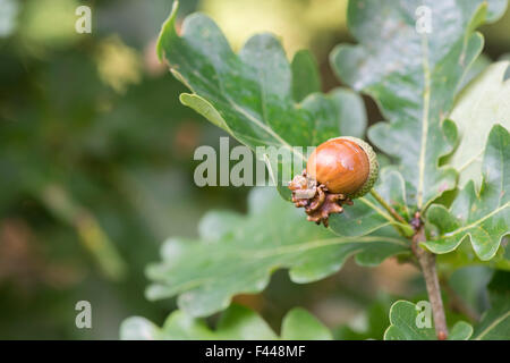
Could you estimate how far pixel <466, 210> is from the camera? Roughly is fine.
Roughly 0.27m
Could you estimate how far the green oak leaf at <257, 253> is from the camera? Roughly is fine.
Roughly 0.31m
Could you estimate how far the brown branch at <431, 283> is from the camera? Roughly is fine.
Roughly 0.27m
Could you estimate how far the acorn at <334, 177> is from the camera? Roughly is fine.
Roughly 0.25m
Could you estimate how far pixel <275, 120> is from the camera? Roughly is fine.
Roughly 0.28m
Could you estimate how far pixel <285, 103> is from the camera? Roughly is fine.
Roughly 0.29m
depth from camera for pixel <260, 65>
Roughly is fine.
Roughly 0.29m
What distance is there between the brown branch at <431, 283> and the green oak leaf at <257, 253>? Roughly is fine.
Roughly 0.06m
